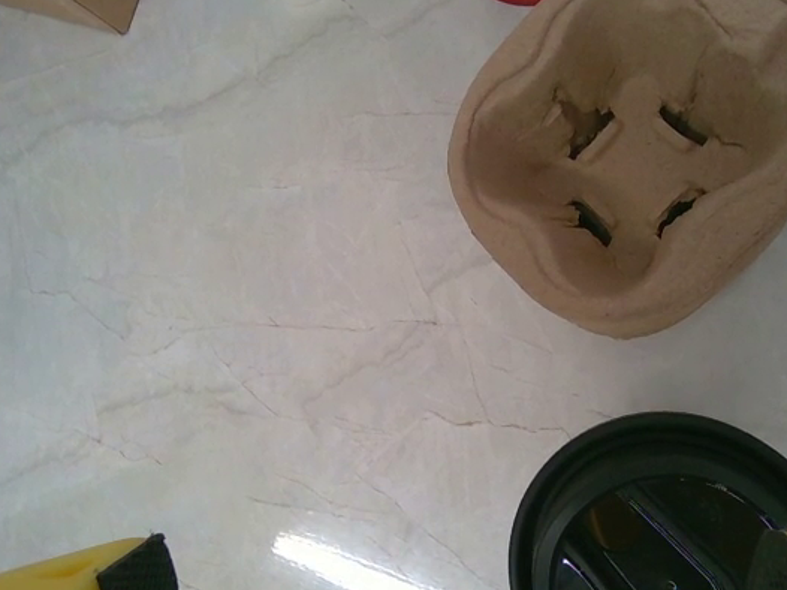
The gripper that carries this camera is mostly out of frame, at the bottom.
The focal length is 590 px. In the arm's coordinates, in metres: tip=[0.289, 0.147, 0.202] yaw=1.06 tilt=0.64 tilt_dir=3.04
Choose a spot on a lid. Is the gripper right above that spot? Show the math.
Lid: pixel (644, 518)
Where the gripper would land: (540, 498)
Gap right in the picture ≈ 0.029 m
Gap up in the picture ≈ -0.004 m
Picture right, in the arm's axes = (cos(yaw), sin(yaw)) = (cos(1.06), sin(1.06)) = (0.489, 0.872)
Picture up, in the arm's axes = (-sin(yaw), cos(yaw)) = (-0.872, 0.489)
Move = gap right * picture right + gap up * picture up = 0.029 * (0.489, 0.872) + (-0.004) * (-0.872, 0.489) = (0.018, 0.023) m
Goal = tip + move = (0.289, 0.147) + (0.018, 0.023) = (0.307, 0.170) m
Length of the move = sqrt(0.018^2 + 0.023^2) = 0.029 m
Lined up (within 0.02 m)? 0.029 >= 0.02, so no
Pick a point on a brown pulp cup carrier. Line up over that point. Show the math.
Brown pulp cup carrier: pixel (644, 134)
Where the gripper would land: (540, 498)
Gap right in the picture ≈ 0.036 m
Gap up in the picture ≈ 0.126 m
Picture right, in the arm's axes = (cos(yaw), sin(yaw)) = (cos(1.06), sin(1.06)) = (0.489, 0.872)
Picture up, in the arm's axes = (-sin(yaw), cos(yaw)) = (-0.872, 0.489)
Move = gap right * picture right + gap up * picture up = 0.036 * (0.489, 0.872) + 0.126 * (-0.872, 0.489) = (-0.092, 0.093) m
Goal = tip + move = (0.289, 0.147) + (-0.092, 0.093) = (0.197, 0.240) m
Length of the move = sqrt((-0.092)^2 + 0.093^2) = 0.131 m
Lined up before moving (within 0.02 m)? 0.131 >= 0.02, so no
